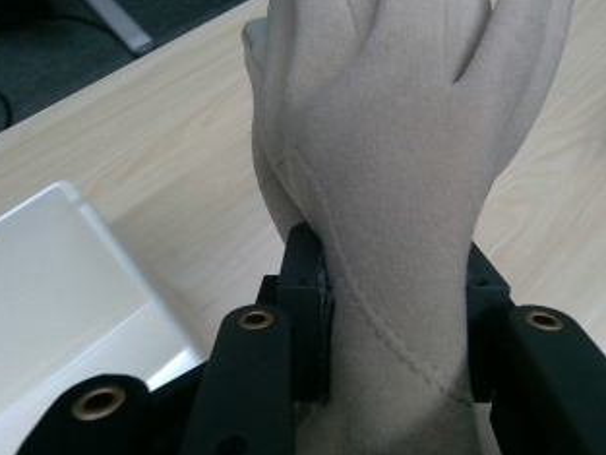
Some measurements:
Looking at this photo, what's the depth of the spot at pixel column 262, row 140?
11.2 cm
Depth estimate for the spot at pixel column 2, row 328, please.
24.5 cm
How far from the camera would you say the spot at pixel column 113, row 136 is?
39.7 cm
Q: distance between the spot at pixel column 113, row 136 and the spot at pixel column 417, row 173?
37.5 cm
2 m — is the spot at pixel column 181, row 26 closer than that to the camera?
yep
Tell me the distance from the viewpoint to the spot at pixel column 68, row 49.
136.6 cm
